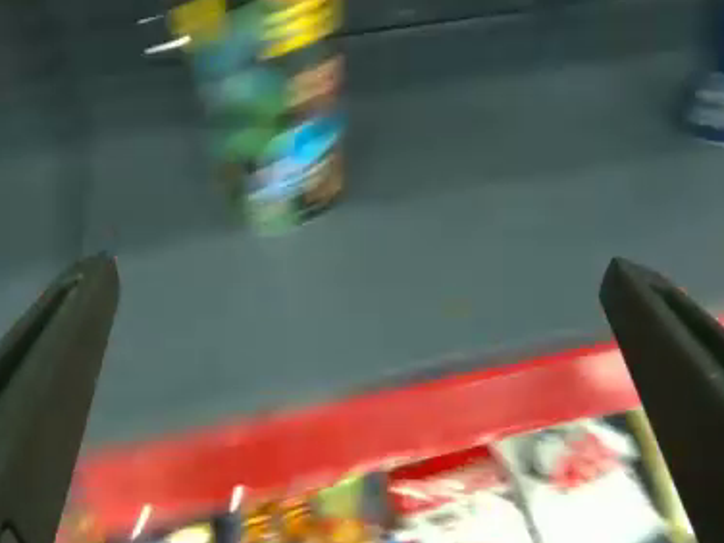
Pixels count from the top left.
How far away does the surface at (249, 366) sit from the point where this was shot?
303 mm
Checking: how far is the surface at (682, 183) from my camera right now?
428 mm
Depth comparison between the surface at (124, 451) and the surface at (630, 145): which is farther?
The surface at (630, 145)
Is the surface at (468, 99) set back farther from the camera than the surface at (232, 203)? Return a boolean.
True
